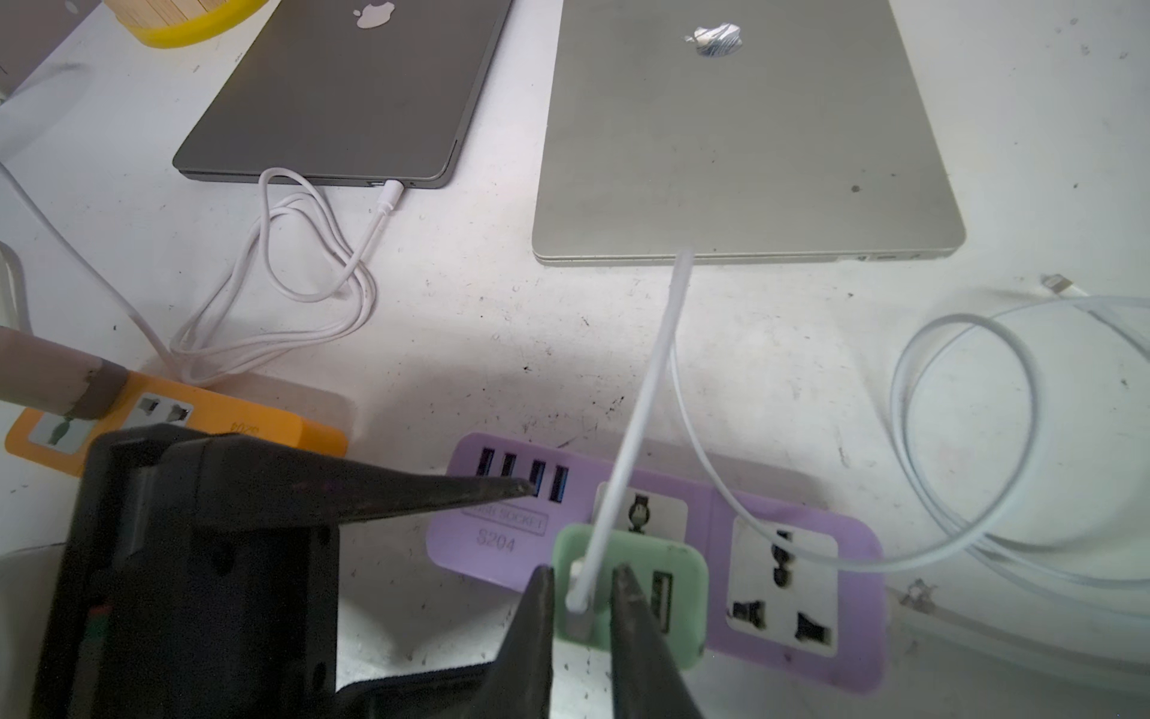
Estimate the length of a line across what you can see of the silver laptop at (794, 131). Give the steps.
True size ≈ 21.2 cm
Endpoints: (547, 131), (931, 131)
Apparent size = 931 - 547 = 384 px
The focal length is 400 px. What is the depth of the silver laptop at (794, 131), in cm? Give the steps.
Depth = focal length × true size / apparent size = 400 × 21.2 / 384 = 22.1 cm
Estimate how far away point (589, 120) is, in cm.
25.2
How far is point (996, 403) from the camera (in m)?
0.175
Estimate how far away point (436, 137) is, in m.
0.264
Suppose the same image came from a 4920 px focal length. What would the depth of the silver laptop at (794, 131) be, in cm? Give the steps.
Depth = focal length × true size / apparent size = 4920 × 21.2 / 384 = 271.6 cm
